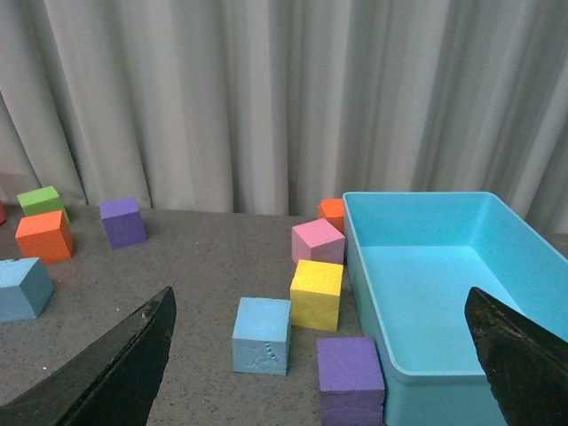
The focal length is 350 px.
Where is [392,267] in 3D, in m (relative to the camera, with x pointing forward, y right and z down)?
(0.557, 0.170, 0.079)

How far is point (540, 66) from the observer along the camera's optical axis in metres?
0.569

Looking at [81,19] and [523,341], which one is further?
[81,19]

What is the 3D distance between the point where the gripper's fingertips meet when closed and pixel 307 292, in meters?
0.333

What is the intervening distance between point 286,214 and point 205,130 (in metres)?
0.229

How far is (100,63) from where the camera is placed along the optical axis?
56.8cm

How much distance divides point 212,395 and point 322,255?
0.772 feet

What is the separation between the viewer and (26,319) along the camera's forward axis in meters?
0.469

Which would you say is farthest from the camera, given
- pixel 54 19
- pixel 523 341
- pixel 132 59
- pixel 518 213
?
pixel 518 213

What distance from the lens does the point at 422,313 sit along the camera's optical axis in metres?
0.472

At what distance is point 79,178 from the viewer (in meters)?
0.727

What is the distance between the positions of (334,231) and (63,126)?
552 millimetres

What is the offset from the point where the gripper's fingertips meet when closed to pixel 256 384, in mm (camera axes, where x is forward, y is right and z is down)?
(287, -38, 162)

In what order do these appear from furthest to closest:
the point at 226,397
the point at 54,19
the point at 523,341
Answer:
the point at 54,19 > the point at 226,397 > the point at 523,341

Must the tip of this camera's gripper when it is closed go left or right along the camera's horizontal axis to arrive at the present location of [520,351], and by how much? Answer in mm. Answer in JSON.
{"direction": "right", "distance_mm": 45}

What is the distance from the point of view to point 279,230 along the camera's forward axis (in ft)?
2.160

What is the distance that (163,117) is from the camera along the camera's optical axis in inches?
25.14

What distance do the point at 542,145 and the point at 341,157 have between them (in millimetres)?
336

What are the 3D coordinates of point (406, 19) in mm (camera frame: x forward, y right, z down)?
(554, 192, -314)

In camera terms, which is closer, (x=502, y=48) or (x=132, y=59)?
(x=502, y=48)

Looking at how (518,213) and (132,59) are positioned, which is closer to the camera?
(132,59)

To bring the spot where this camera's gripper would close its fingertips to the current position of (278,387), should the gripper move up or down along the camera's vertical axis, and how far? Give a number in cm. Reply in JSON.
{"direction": "down", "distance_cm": 16.4}

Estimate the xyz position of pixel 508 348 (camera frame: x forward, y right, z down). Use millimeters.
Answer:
(83, 53, 31)

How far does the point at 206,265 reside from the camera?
22.30 inches

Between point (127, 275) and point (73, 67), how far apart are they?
1.137ft

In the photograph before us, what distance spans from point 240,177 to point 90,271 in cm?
31.8

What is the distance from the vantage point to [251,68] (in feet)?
1.888
